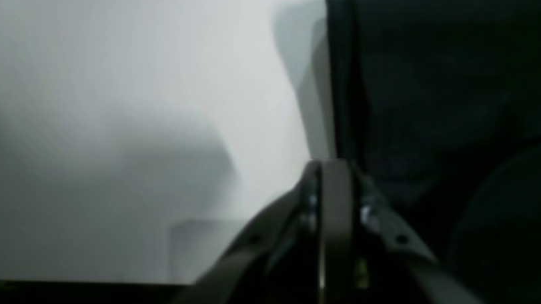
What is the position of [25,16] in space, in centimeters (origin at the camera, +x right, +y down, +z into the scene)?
(-12.3, -6.8, 21.6)

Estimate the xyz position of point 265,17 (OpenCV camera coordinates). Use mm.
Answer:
(-1, -61, 175)

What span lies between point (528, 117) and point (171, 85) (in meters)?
0.164

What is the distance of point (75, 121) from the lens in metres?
0.213

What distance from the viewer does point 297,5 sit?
6.69 inches

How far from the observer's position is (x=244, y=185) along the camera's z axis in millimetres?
186

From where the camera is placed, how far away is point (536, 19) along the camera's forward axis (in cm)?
14.0

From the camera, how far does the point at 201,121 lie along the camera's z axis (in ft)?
0.622

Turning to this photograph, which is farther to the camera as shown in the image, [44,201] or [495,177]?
[44,201]

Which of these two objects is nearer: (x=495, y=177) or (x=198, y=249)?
(x=495, y=177)

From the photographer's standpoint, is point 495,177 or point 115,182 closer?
point 495,177

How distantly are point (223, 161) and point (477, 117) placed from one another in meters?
0.120

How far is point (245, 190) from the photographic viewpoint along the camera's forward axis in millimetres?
186

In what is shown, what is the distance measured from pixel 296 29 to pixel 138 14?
7.9 centimetres

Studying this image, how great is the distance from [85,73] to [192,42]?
0.201ft

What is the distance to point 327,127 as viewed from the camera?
6.69 inches

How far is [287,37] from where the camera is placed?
17.3 cm

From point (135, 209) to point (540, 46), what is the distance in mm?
211

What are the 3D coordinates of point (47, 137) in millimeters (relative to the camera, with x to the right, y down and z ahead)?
(-118, -7, 219)

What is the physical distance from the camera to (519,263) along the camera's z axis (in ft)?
0.453

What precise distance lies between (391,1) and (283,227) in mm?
110
